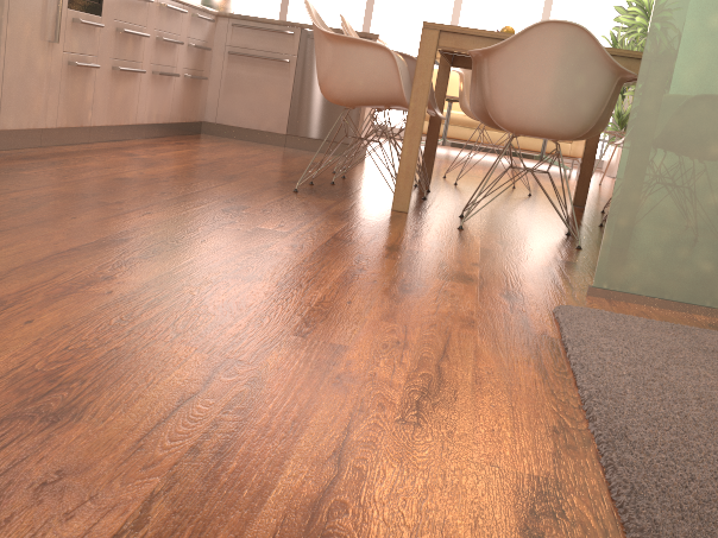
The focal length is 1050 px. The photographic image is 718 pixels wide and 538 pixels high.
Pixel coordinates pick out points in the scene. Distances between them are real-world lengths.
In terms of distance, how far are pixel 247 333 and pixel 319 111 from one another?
5894 millimetres

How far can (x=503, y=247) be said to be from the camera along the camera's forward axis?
157 inches

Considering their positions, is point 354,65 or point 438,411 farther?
point 354,65

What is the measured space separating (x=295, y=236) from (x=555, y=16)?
9.78 meters

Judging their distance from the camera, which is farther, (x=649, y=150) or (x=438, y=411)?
(x=649, y=150)

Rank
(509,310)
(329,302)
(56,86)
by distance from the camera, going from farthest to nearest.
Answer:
(56,86)
(509,310)
(329,302)

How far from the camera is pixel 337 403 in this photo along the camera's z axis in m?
1.68

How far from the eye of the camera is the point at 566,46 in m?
4.16

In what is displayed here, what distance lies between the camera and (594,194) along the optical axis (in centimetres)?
800

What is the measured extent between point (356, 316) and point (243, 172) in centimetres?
309

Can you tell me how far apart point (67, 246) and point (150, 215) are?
0.76m

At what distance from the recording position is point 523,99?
4270 millimetres

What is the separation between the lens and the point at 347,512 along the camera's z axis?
4.08 ft

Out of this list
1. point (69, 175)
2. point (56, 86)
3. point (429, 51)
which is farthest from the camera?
point (56, 86)

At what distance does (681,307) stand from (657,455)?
161cm

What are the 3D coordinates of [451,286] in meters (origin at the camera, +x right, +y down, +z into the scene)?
(0.25, 0.05, 2.95)

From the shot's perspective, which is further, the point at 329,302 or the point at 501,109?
the point at 501,109

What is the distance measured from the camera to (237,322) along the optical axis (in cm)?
211

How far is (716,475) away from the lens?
1569 mm

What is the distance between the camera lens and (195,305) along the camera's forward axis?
2199 mm

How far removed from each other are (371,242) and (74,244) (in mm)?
1177

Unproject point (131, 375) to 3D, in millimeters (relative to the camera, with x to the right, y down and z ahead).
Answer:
(-361, 169, 1638)

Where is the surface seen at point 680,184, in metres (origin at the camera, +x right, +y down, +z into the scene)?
(0.92, -0.24, 3.11)
